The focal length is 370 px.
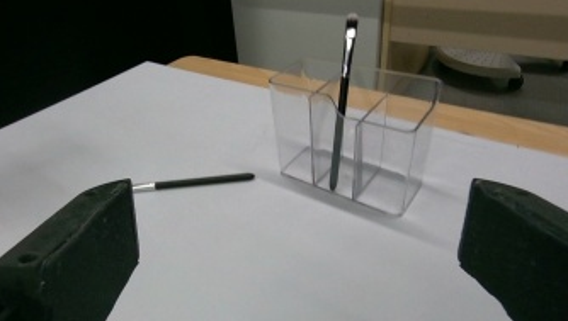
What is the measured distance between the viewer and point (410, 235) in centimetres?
29.9

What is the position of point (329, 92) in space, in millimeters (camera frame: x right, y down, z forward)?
(39, -60, 331)

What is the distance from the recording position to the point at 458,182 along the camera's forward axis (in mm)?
347

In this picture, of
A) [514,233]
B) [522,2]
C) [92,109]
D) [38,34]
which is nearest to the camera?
[514,233]

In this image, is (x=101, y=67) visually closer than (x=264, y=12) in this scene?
Yes

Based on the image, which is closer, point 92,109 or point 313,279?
point 313,279

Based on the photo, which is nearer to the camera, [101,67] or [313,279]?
[313,279]

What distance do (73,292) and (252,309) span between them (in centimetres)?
20.8

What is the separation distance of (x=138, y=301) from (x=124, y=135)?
0.877 feet

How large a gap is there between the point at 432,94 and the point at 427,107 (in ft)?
0.039

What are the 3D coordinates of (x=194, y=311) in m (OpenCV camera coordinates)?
(-0.063, 0.107, 0.255)

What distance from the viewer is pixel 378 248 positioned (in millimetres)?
290

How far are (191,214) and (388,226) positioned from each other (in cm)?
17.5

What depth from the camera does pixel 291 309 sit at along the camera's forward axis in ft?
0.828

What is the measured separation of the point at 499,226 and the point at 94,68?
1402 mm

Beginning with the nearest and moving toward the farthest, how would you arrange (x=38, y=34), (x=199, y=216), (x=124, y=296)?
(x=124, y=296) → (x=199, y=216) → (x=38, y=34)

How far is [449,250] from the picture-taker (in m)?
0.284

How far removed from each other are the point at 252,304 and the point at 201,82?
1.357 feet

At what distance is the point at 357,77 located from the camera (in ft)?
1.092

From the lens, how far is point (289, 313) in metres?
0.250

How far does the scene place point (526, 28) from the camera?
1236 millimetres

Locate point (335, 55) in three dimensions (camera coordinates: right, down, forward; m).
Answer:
(0.222, -0.456, 1.628)

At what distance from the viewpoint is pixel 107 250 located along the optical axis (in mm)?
75
